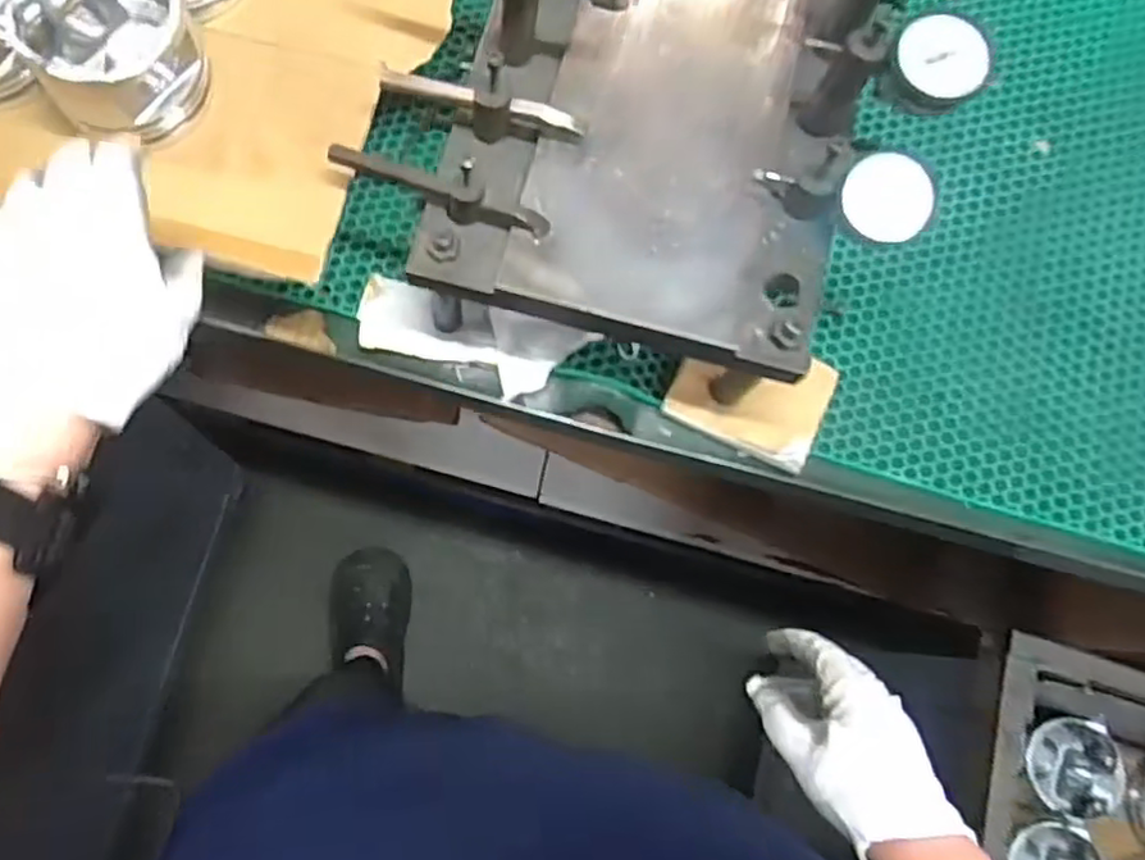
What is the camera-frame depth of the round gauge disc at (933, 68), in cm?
45.3
